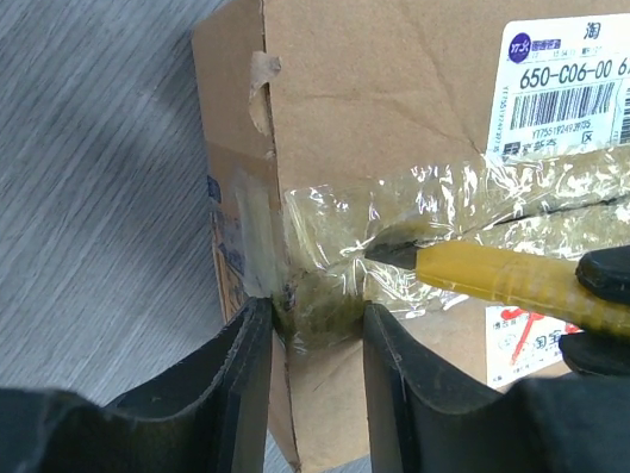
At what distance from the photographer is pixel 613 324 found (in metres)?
0.095

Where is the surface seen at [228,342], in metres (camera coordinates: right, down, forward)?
(-0.019, 0.023, 0.102)

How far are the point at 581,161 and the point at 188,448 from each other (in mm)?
166

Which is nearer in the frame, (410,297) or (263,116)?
(263,116)

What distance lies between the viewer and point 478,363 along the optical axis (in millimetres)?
172

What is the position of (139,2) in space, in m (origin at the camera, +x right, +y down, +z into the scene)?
(-0.065, -0.087, 0.177)

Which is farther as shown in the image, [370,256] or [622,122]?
[622,122]

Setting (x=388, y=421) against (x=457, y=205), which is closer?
(x=388, y=421)

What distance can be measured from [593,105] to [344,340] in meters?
0.118

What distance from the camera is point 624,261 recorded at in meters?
0.095

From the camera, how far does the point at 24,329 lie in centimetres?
19.0

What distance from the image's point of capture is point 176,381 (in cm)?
8.0

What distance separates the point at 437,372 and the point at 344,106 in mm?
71

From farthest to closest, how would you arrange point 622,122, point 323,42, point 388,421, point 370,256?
1. point 622,122
2. point 370,256
3. point 323,42
4. point 388,421

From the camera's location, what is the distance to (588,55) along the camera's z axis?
15.2cm

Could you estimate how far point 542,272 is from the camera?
0.360 ft

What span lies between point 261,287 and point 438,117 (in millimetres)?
76

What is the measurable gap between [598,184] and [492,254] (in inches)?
3.19

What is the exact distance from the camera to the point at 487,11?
132mm

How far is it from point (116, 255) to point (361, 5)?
0.141m

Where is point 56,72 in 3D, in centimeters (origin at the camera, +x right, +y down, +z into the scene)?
(-9.3, -5.9, 17.2)

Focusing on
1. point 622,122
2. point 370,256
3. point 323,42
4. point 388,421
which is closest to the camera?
point 388,421

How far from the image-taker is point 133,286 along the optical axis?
0.668 feet
